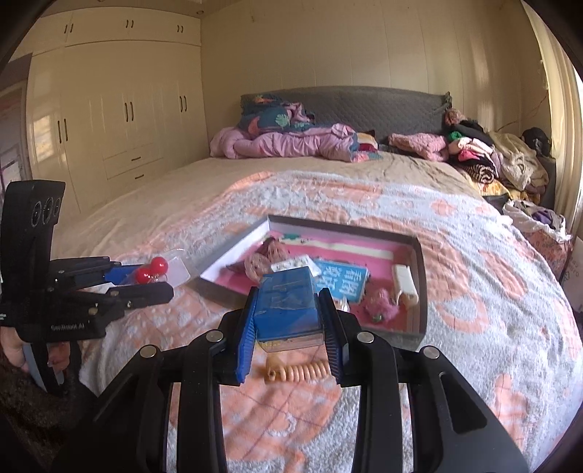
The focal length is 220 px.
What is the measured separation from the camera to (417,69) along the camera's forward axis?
144.6cm

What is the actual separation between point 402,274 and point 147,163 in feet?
8.627

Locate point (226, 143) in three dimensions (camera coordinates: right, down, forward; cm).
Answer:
(-49.4, -73.5, 157.2)

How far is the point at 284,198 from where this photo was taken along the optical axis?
0.658 metres

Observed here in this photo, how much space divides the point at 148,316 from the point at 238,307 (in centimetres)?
14.2

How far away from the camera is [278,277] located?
0.122 meters

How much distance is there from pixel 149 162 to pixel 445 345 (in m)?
2.747

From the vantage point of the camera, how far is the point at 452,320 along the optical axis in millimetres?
225

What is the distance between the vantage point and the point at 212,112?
256.0cm

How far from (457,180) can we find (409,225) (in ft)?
2.340

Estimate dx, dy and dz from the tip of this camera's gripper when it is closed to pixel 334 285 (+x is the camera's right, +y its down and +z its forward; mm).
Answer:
(63, 30, 182)

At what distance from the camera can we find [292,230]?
1.499ft

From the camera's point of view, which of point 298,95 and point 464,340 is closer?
point 464,340

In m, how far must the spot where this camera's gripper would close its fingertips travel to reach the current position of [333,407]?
0.138

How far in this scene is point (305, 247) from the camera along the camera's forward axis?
1.361ft

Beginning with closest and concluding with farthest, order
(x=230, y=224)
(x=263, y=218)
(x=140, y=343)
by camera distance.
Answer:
1. (x=140, y=343)
2. (x=263, y=218)
3. (x=230, y=224)

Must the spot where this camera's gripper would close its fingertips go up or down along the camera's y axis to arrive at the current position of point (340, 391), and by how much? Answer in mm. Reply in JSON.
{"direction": "down", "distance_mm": 117}

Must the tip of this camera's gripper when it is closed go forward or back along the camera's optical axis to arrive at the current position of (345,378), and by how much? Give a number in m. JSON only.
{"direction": "back", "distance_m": 0.062}

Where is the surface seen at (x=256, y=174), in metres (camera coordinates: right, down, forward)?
(-0.131, -0.252, 0.851)

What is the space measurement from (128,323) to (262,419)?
23.4 centimetres

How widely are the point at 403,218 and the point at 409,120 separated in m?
1.665

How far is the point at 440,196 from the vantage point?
0.645 m

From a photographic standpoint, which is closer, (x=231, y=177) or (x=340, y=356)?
(x=340, y=356)

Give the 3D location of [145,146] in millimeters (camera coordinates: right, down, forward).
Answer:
(-1598, -1025, 1944)

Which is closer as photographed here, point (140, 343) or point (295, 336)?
point (295, 336)

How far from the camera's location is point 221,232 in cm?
48.5

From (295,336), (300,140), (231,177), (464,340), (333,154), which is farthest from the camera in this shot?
(300,140)
